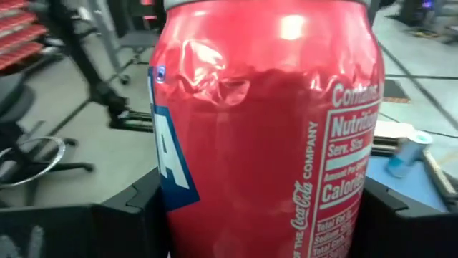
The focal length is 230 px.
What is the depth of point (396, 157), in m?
0.618
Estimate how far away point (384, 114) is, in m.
2.225
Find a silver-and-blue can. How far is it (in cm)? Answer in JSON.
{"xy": [413, 144], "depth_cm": 56.9}
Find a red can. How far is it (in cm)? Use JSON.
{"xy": [266, 70], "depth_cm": 5.3}
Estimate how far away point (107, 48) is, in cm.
257.9
